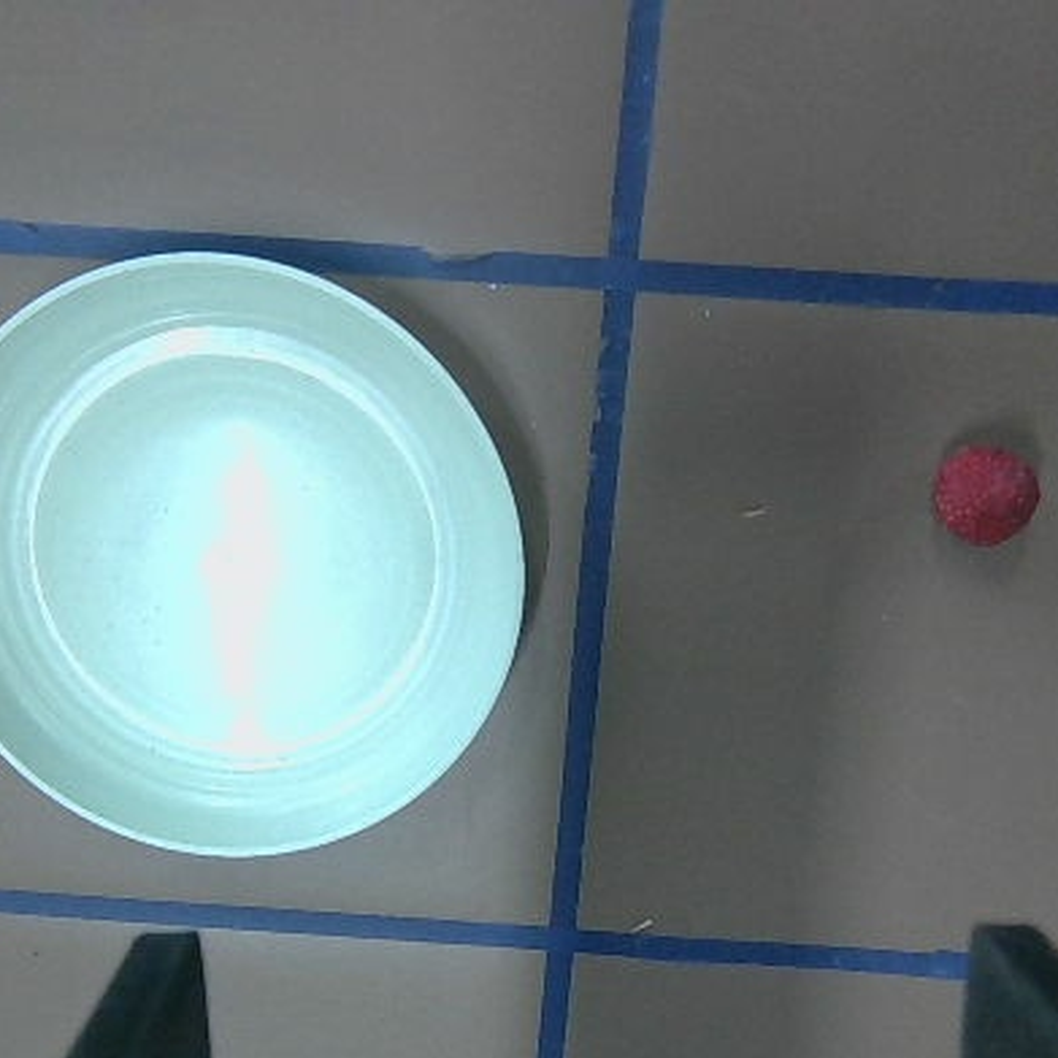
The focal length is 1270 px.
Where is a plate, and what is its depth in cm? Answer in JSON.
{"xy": [220, 561], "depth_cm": 41.9}
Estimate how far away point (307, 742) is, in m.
0.434
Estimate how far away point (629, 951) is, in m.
0.464
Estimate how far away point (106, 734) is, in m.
0.433
